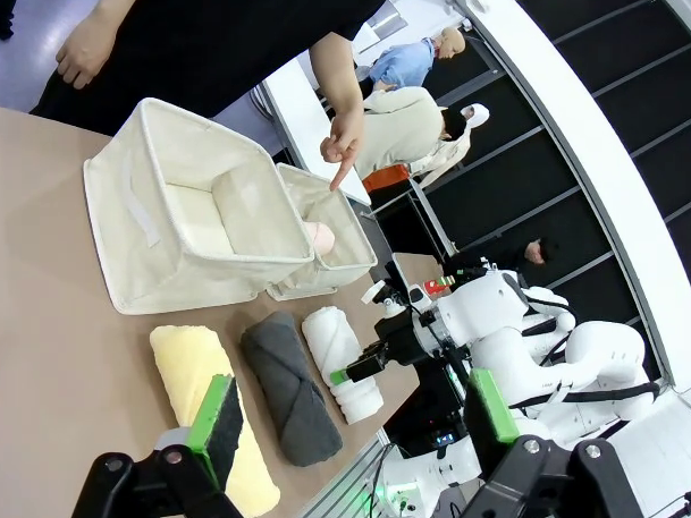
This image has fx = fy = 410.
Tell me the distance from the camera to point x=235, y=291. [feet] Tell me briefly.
1.9 ft.

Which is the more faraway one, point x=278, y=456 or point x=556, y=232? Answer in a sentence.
That's point x=556, y=232.

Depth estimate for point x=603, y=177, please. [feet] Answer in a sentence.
It's about 11.6 ft away.

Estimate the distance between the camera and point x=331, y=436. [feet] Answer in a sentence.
The camera is 1.7 ft from point x=331, y=436.

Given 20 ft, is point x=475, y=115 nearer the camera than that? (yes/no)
yes

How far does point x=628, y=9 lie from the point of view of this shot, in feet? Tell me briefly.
10.2 ft from the camera.

